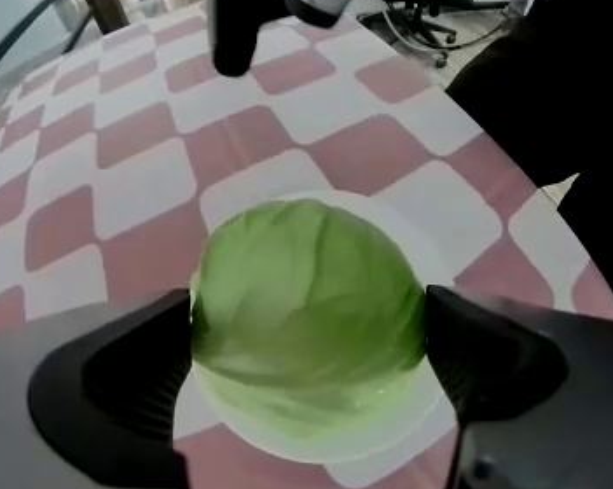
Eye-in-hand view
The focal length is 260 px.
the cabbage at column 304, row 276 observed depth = 8.9 cm.
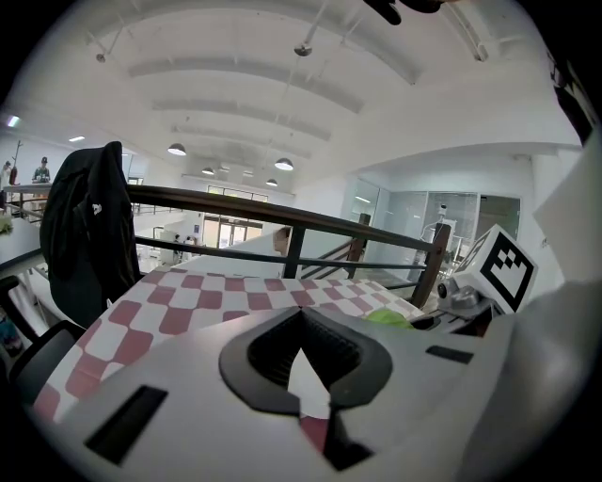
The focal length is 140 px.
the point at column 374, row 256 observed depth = 415.9 cm.
